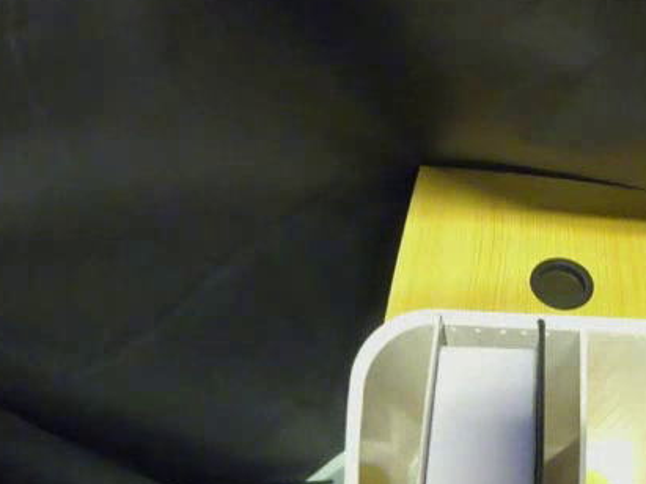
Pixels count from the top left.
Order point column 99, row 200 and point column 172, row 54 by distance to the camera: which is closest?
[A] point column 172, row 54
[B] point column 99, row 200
A
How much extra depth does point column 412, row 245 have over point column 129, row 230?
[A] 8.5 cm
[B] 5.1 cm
A
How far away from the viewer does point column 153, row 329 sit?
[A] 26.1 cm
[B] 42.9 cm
B
